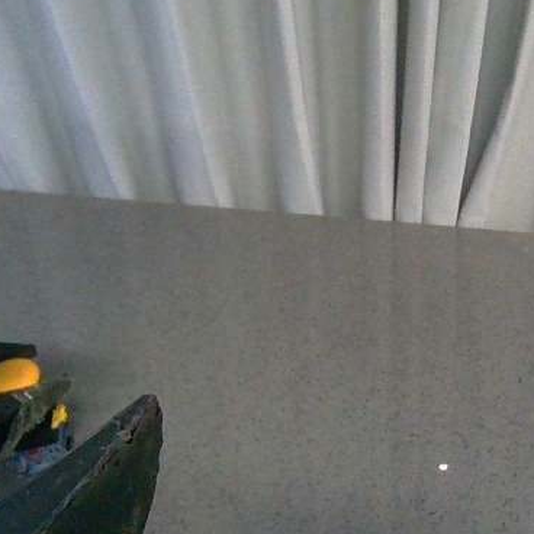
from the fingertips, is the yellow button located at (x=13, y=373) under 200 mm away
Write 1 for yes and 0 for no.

0

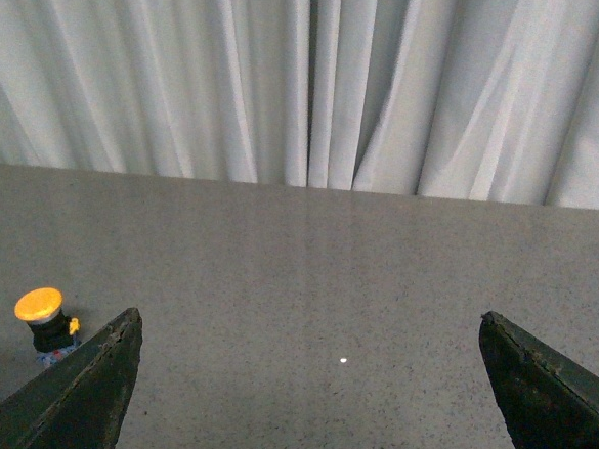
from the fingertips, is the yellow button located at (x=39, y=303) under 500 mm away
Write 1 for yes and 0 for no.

1

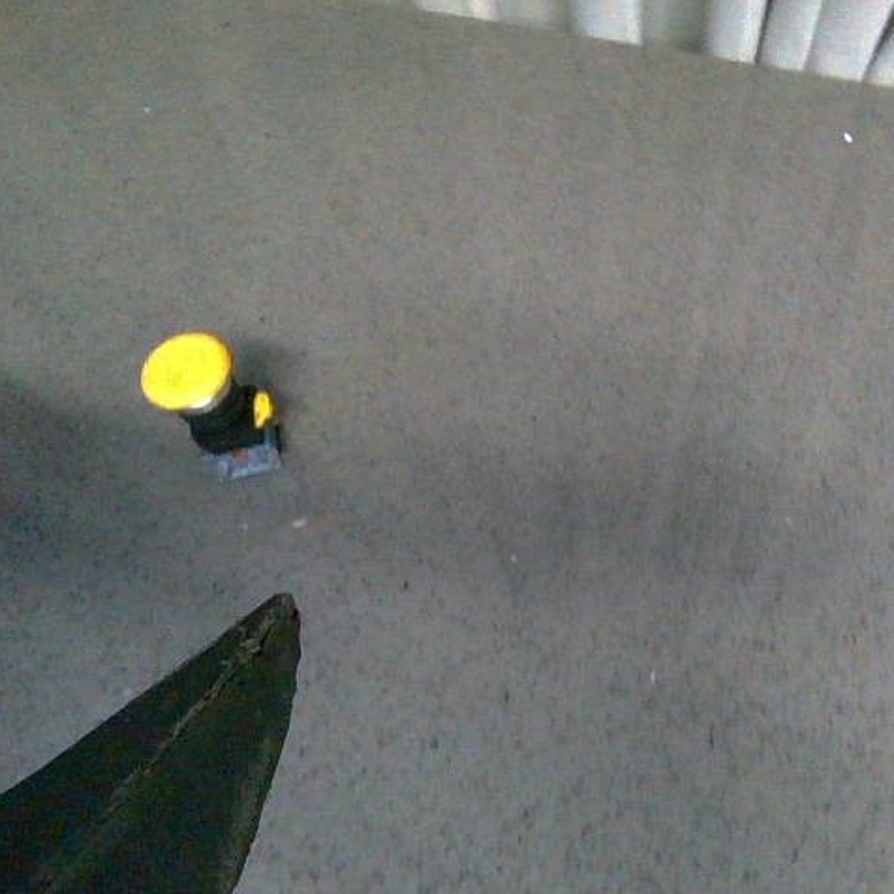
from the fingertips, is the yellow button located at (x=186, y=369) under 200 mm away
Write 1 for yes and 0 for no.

0

